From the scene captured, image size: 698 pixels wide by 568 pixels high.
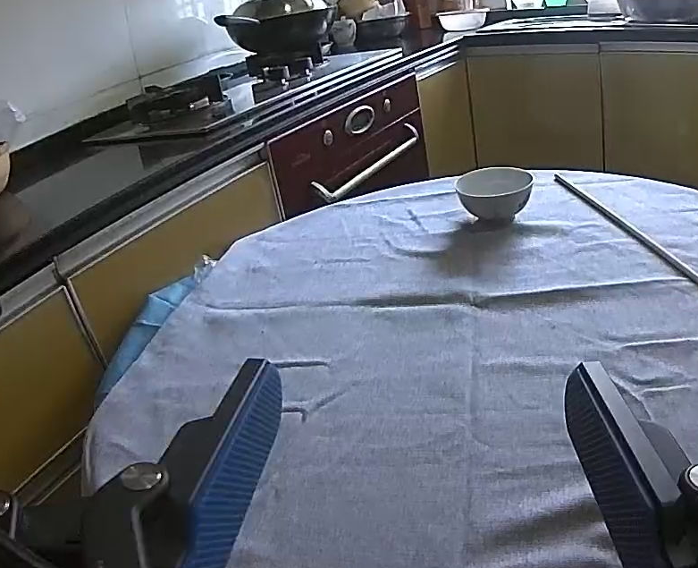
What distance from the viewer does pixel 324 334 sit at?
2.015 feet

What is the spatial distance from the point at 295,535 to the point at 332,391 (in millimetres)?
168

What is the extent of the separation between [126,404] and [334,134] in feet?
2.287

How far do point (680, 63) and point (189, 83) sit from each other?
129.1cm

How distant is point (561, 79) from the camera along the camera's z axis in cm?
145.9

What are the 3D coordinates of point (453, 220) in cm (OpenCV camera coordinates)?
(15.5, -9.3, 80.2)

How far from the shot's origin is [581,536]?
32.9 cm

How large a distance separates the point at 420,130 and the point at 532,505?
1.154 m

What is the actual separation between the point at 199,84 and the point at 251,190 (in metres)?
0.322

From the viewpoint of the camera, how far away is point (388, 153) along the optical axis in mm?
1241

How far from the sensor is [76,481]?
652 millimetres

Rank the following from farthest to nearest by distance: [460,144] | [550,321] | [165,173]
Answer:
[460,144], [165,173], [550,321]

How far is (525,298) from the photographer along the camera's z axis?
0.592m

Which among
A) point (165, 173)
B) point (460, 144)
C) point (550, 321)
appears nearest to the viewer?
point (550, 321)

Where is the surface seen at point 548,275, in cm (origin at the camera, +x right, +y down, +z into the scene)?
(23.5, -0.7, 62.1)

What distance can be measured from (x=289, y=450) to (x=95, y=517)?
0.408 m

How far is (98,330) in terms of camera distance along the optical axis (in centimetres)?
68.0

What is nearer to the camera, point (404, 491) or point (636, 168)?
point (404, 491)

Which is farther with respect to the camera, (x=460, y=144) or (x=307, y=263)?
(x=460, y=144)

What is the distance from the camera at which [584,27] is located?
4.577ft

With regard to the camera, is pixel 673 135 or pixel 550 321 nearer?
pixel 550 321

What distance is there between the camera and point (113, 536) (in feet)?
0.243

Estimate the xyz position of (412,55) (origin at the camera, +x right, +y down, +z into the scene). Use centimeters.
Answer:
(15.4, -57.9, 130.6)
